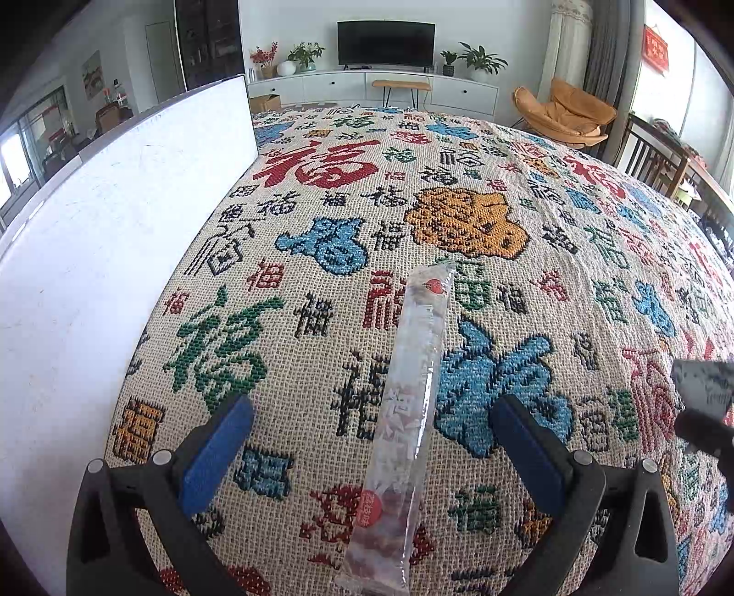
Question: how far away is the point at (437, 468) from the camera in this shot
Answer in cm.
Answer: The camera is separated from the point at (437, 468) by 9.5 centimeters.

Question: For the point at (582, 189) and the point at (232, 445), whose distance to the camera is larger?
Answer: Seen from the camera, of the point at (582, 189) and the point at (232, 445) the further one is the point at (582, 189).

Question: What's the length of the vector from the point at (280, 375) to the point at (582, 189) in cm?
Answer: The actual distance between the point at (280, 375) and the point at (582, 189) is close to 37.0 centimeters.

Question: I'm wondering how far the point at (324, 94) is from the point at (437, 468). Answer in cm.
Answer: The point at (437, 468) and the point at (324, 94) are 284.1 centimeters apart.

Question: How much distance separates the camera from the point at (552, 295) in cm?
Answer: The camera sees the point at (552, 295) at a depth of 14.6 centimeters.

